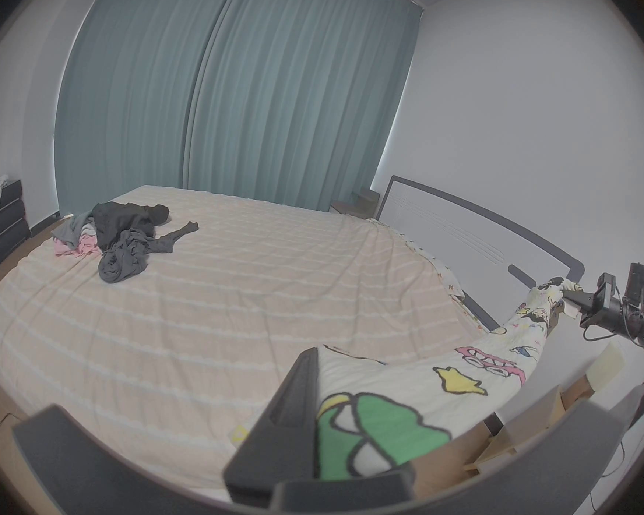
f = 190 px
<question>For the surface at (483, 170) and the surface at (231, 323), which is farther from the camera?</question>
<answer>the surface at (483, 170)</answer>
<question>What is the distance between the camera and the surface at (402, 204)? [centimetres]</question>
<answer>roughly 138.0 cm</answer>
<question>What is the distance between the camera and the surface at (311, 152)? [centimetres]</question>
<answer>roughly 152.7 cm</answer>
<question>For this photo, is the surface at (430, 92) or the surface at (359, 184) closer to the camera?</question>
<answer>the surface at (430, 92)</answer>
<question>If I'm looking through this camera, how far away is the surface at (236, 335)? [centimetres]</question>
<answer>roughly 38.3 cm</answer>
